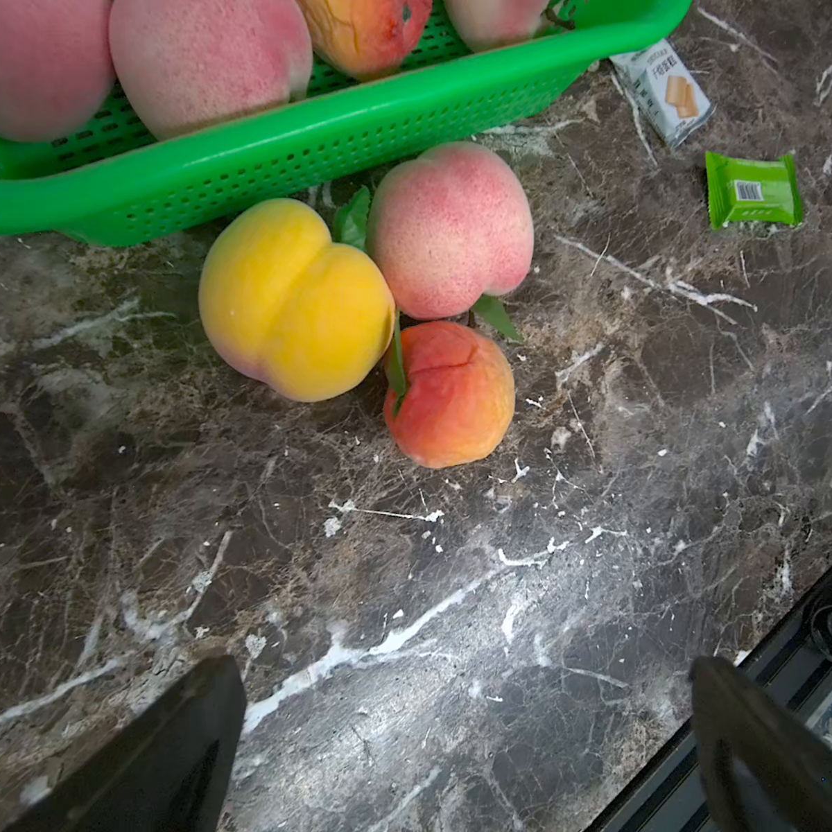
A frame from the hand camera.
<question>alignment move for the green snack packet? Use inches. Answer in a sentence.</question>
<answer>It needs 8.5 in to the right and 2.8 in up.</answer>
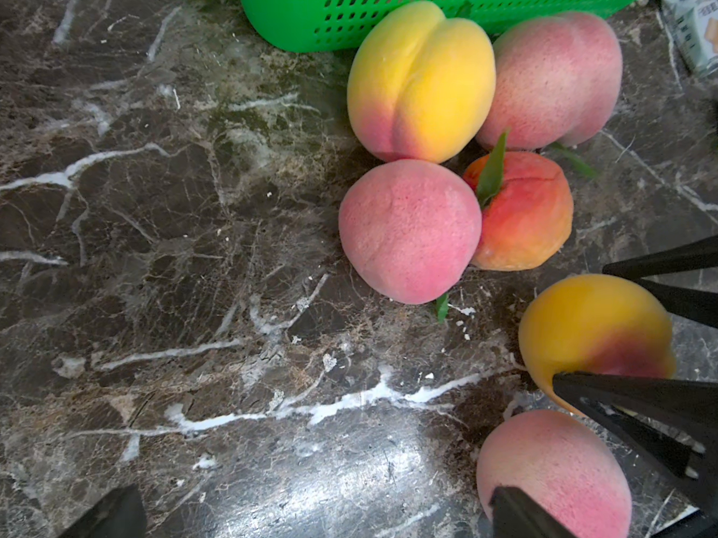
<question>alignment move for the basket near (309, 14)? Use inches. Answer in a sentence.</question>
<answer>It needs 0.1 in to the left and 5.1 in up.</answer>
